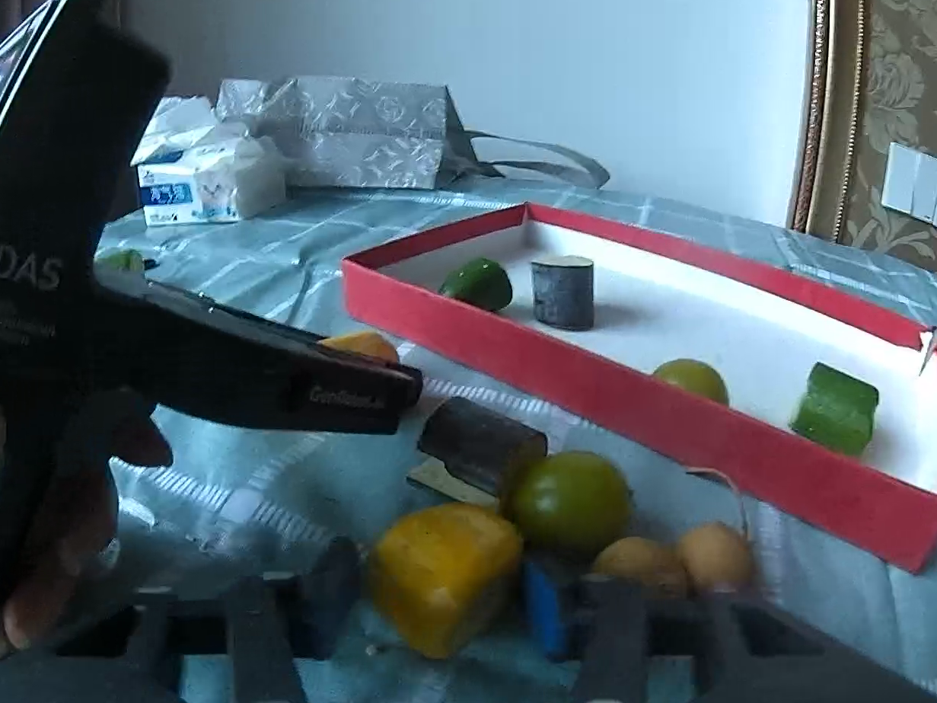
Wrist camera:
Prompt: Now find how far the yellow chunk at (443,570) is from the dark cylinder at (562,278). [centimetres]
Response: 20.8

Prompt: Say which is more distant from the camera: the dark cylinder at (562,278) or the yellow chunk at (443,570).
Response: dark cylinder

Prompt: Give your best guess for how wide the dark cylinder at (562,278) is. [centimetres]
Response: 3.2

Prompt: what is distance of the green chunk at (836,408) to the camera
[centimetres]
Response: 19.5

